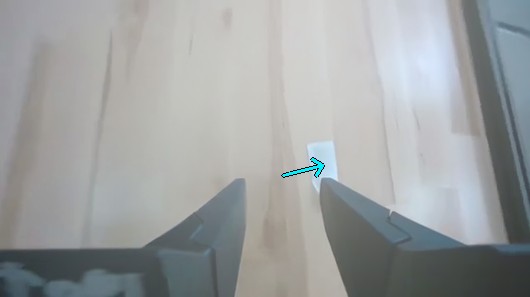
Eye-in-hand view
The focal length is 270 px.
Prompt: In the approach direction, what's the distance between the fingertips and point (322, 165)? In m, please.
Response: ~0.104m

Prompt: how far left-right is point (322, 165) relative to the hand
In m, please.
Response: 0.036m right

